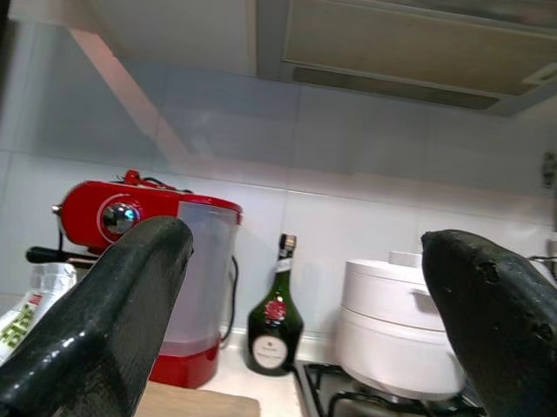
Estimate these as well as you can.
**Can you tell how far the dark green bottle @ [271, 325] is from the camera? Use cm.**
57.1 centimetres

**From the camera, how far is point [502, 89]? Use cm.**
66.7 centimetres

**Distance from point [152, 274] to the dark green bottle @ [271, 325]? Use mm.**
533 millimetres

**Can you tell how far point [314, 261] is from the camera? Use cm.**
69.7 centimetres

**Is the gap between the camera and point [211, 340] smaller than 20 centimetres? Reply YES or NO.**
NO

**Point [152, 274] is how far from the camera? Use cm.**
7.1 centimetres

